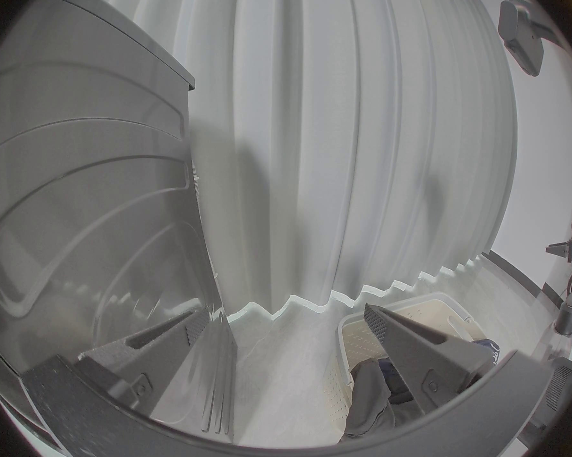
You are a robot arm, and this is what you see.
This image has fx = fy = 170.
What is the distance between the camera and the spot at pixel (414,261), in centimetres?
77.0 centimeters.

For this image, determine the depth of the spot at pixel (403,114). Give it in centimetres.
48.3 centimeters.

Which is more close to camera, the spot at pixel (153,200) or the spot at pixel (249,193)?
The spot at pixel (153,200).

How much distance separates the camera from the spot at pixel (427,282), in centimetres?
84.9 centimeters.

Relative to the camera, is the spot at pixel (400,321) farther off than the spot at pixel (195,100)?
No.

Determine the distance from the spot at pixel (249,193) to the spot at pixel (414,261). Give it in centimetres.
90.3 centimeters.

